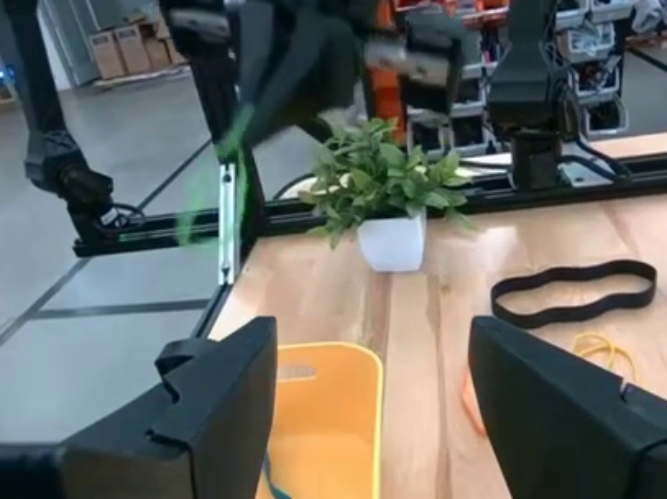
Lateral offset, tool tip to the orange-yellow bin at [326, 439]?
left by 0.007 m
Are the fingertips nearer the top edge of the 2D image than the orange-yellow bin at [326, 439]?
yes
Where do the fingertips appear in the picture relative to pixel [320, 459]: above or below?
above
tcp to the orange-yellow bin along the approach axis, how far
~0.215 m
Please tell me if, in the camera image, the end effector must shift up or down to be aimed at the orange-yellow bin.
down
